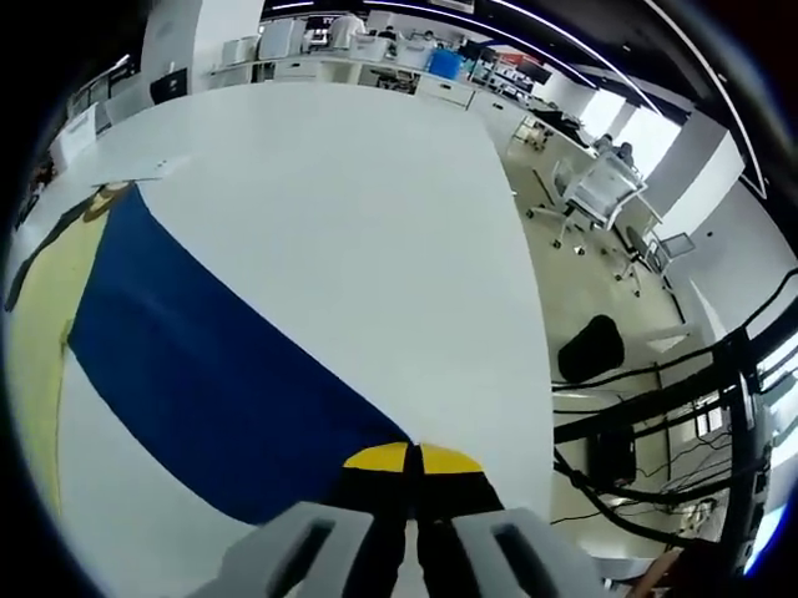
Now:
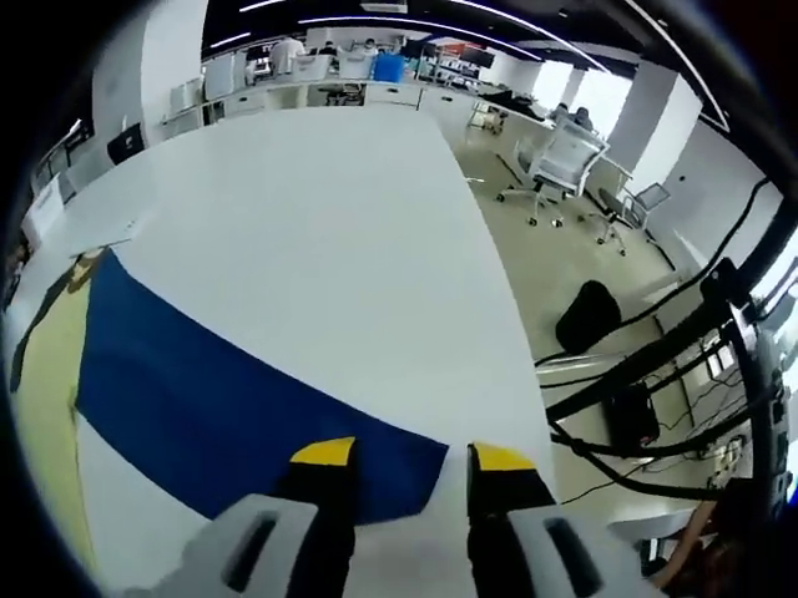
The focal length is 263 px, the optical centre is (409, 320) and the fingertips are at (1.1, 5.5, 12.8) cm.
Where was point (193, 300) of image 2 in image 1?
[214, 254]
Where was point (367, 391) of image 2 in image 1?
[378, 382]
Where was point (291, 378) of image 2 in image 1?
[302, 351]
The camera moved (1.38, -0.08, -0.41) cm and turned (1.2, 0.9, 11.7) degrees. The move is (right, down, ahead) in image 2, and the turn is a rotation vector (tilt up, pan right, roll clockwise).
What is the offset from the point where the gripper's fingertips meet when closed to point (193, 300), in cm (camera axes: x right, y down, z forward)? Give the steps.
Same point in image 1: (214, 254)
Lens distortion: too large to triangulate
Depth by eye ≈ 15.0 cm
Right of the camera ≈ -16.4 cm
Down from the camera ≈ -1.5 cm
From the fingertips = (right, down, depth) - fingertips = (-16.4, -1.5, 15.0) - (1.1, 5.5, 12.8) = (-17.5, -7.0, 2.2) cm
Is that point where the fingertips would close? no
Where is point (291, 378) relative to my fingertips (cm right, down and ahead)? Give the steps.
Same point in image 1: (302, 351)
Lens distortion: too large to triangulate
Depth by eye ≈ 13.6 cm
Right of the camera ≈ -6.7 cm
Down from the camera ≈ 3.3 cm
From the fingertips = (right, down, depth) - fingertips = (-6.7, 3.3, 13.6) - (1.1, 5.5, 12.8) = (-7.8, -2.2, 0.8) cm
Is that point where the fingertips would close? no
